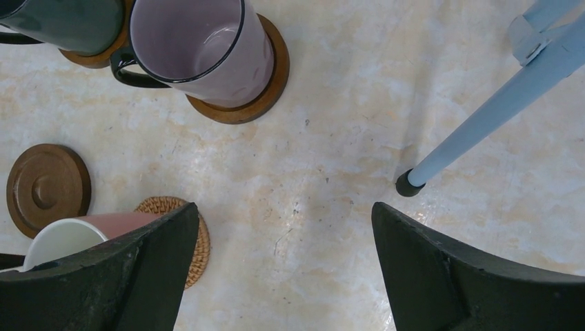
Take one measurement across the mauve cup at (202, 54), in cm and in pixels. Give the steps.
Physical size: about 12.3 cm
Endpoints: (114, 54), (272, 54)
Size in the image = 272 - 114 = 158 px
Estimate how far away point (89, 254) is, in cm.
8.4
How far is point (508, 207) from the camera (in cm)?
23.8
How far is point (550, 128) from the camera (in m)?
0.233
